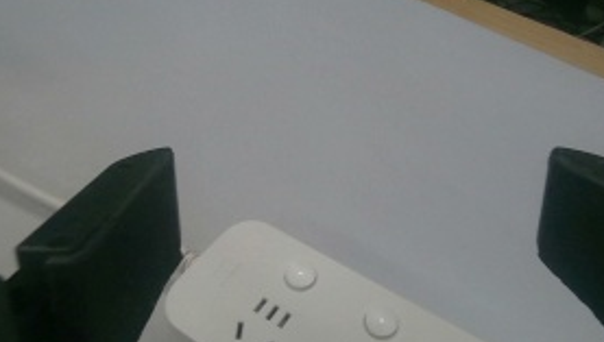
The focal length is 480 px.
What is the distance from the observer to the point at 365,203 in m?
0.297

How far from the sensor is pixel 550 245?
3.62 inches

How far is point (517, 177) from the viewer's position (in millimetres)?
320

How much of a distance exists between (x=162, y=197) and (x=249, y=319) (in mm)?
133

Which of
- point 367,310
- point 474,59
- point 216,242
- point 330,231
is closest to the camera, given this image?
point 367,310

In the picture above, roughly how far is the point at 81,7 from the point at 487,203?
1.340 feet

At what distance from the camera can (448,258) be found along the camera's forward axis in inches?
10.70

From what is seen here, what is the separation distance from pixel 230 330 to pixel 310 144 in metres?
0.159

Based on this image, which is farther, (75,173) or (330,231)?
(75,173)

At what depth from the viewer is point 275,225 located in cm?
28.1

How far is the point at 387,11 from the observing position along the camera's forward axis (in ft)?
1.581

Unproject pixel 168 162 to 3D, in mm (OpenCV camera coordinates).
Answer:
(-25, -2, 90)

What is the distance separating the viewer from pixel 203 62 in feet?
1.310

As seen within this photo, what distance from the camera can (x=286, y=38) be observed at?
17.08 inches

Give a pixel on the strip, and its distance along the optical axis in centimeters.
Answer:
(360, 330), 20.6 centimeters

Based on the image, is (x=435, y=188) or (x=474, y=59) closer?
(x=435, y=188)

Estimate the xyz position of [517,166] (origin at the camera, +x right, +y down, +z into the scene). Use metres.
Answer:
(0.150, -0.003, 0.327)

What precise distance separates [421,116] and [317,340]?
0.213m
